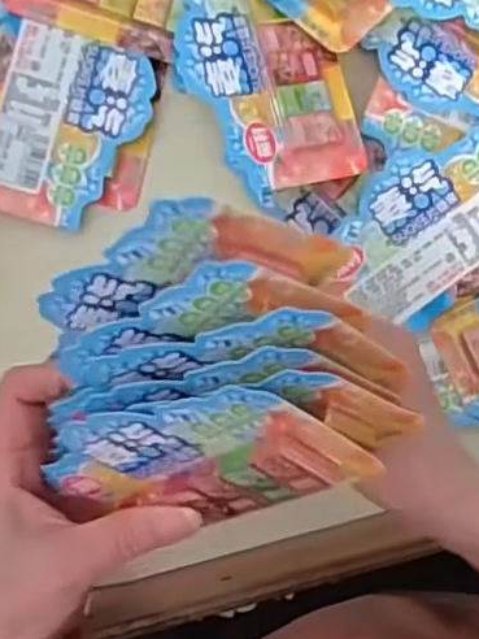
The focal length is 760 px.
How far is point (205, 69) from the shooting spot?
15.52 inches

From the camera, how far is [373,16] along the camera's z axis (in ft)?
1.283

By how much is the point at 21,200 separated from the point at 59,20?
0.307 feet

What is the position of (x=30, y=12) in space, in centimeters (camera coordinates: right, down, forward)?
(-10.2, -15.4, 41.6)

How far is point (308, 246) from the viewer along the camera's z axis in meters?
0.244

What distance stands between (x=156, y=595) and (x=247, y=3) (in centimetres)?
30.8

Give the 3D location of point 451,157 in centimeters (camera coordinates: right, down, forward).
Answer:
(11.4, -8.6, 40.0)

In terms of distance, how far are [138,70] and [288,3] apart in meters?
0.085

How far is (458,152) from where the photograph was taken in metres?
0.400

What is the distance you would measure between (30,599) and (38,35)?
27.7 cm

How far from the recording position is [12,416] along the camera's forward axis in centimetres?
31.1

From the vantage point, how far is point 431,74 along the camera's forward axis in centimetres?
40.7

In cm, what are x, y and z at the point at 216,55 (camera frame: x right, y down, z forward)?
(-0.9, -13.2, 39.7)

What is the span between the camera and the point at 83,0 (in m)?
0.414

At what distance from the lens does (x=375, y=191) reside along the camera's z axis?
1.313ft

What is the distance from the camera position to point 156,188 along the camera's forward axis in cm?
42.4

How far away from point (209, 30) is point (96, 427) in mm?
226
